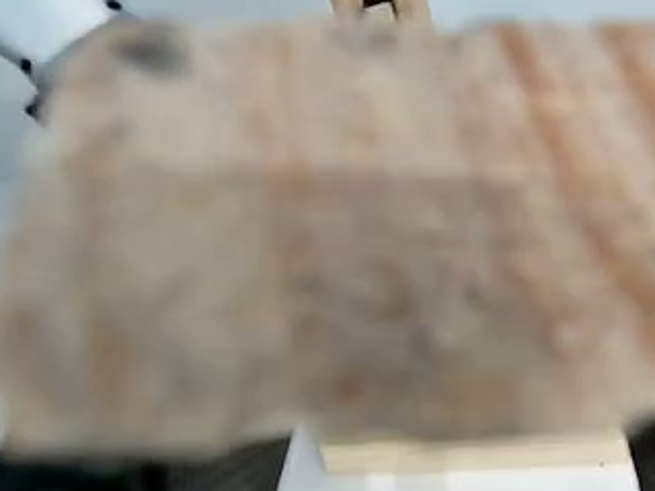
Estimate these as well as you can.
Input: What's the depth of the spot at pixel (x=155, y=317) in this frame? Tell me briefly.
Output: Roughly 0.068 meters from the viewpoint.
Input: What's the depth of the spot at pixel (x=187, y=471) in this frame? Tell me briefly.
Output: Roughly 0.070 meters from the viewpoint.
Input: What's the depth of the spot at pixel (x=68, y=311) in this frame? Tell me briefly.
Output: Roughly 0.069 meters from the viewpoint.
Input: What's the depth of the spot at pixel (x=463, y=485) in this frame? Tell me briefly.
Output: Roughly 0.241 meters from the viewpoint.
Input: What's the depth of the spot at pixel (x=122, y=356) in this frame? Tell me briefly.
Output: Roughly 0.067 meters from the viewpoint.
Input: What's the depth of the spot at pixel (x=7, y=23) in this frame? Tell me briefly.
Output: Roughly 0.269 meters from the viewpoint.
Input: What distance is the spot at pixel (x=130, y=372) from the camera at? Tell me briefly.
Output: The spot at pixel (x=130, y=372) sits about 0.066 meters away.
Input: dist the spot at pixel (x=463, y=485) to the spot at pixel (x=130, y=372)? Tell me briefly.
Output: Close to 0.205 meters.
